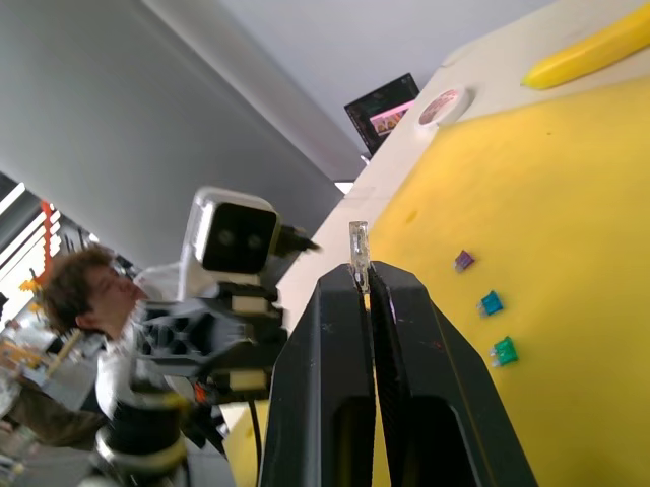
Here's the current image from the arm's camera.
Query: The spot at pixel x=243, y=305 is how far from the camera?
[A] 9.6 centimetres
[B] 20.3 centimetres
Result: [B]
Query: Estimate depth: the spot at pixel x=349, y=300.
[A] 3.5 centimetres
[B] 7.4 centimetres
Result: [B]
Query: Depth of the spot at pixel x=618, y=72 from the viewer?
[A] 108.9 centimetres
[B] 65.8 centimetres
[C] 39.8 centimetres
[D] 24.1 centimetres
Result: [C]
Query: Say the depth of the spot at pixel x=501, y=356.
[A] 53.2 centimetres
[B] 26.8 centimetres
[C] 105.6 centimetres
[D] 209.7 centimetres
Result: [B]
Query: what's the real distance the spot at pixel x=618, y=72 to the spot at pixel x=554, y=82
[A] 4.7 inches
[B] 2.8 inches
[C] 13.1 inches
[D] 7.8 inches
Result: [B]
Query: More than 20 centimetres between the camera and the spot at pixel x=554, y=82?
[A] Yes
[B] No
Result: [A]
